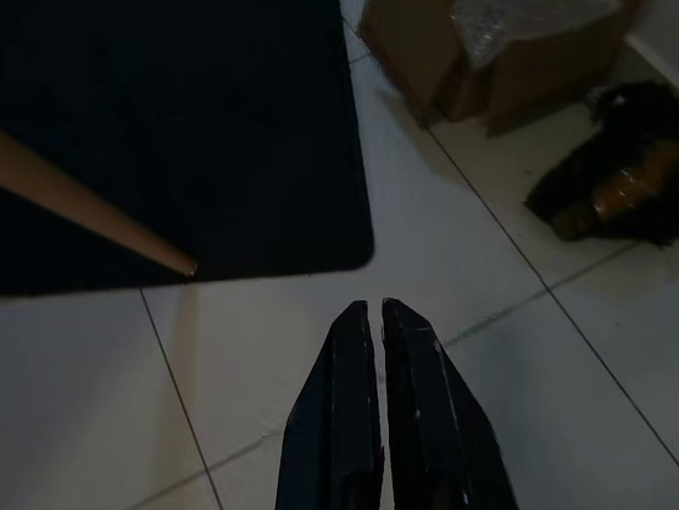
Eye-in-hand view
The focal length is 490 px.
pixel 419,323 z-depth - 10 cm
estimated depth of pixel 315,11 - 97 cm
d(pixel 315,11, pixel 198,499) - 89 cm
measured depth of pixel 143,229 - 64 cm
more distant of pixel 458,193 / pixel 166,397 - Pixel 458,193
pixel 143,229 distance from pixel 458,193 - 49 cm
